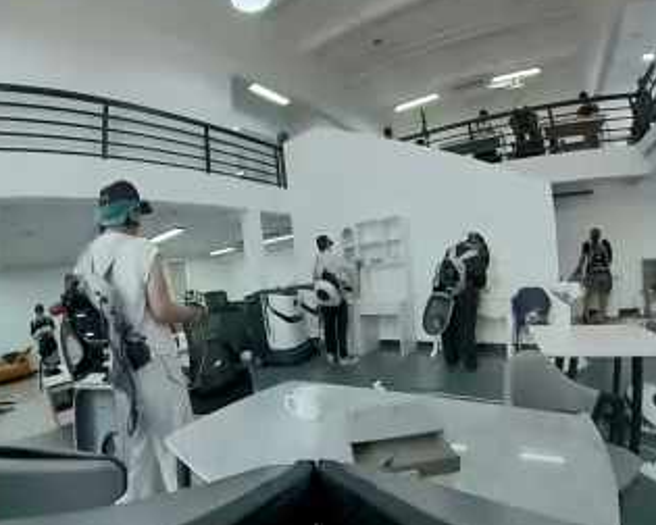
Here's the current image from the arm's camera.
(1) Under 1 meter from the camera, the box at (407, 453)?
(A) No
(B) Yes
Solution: (B) Yes
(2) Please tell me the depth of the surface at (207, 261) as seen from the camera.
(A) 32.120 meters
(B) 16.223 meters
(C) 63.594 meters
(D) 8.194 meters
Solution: (D) 8.194 meters
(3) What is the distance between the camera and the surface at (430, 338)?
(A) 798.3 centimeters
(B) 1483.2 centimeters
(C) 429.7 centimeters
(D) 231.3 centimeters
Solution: (C) 429.7 centimeters
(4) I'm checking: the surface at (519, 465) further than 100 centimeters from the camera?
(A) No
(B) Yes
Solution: (A) No
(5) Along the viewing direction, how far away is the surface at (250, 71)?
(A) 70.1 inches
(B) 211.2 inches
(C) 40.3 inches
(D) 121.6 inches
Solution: (B) 211.2 inches
